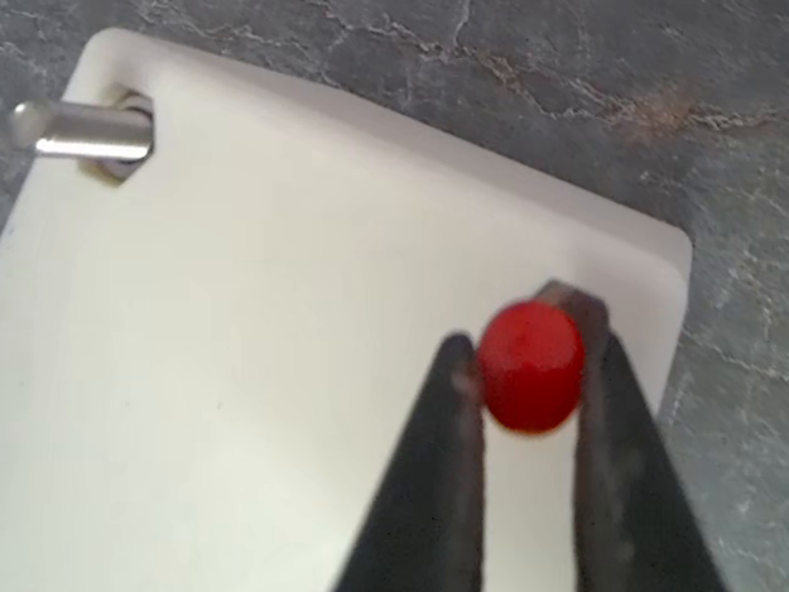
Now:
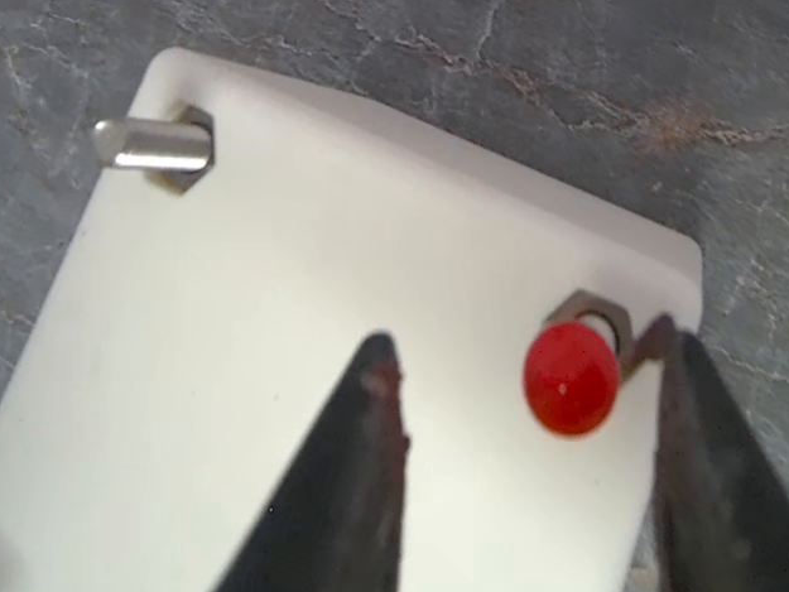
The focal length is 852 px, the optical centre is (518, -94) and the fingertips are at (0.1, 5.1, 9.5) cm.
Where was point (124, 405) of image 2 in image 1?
[54, 418]
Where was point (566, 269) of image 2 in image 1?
[540, 260]
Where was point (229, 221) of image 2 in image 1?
[173, 214]
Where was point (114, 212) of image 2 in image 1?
[44, 206]
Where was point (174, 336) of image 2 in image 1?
[110, 341]
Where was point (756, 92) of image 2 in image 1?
[747, 75]
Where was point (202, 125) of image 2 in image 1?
[142, 110]
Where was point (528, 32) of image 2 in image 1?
[507, 17]
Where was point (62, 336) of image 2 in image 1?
out of view
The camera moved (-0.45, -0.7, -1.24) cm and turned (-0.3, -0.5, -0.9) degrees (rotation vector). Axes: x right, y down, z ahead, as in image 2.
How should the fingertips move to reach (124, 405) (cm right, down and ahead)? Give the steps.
Same point in image 1: (54, 418)
Lens distortion: small
Without the rotation = (54, 418) rotated by (0.3, 0.5, 0.9) degrees = (57, 402)
Shift in x = 57 - 124 = -67 px
Pixels from centre = 57 - 518 = -461 px
Depth = (focal length * move right - pixels from centre * move ahead) / shift = (852 * (-0.45) - (-461) * (-1.24)) / (-67) = (-383.4 - 571.64) / (-67) = -955.04 / (-67) = 14.3 cm
Right of the camera ~ -6.6 cm
Down from the camera ~ 7.8 cm
From the fingertips = (right, down, depth) - fingertips = (-6.6, 7.8, 14.3) - (0.1, 5.1, 9.5) = (-6.7, 2.7, 4.8) cm
Would closing now pinch that exact spot? no
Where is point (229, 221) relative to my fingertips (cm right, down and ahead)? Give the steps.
Same point in image 1: (173, 214)
Lens distortion: small
Without the rotation = (173, 214) rotated by (0.3, 0.5, 0.9) degrees = (178, 203)
Shift in x = 178 - 229 = -51 px
Pixels from centre = 178 - 518 = -340 px
Depth = (focal length * move right - pixels from centre * move ahead) / shift = (852 * (-0.45) - (-340) * (-1.24)) / (-51) = (-383.4 - 421.6) / (-51) = -805 / (-51) = 15.8 cm
Right of the camera ~ -5.4 cm
Down from the camera ~ 5.5 cm
From the fingertips = (right, down, depth) - fingertips = (-5.4, 5.5, 15.8) - (0.1, 5.1, 9.5) = (-5.5, 0.4, 6.3) cm
Would closing now pinch that exact spot? no
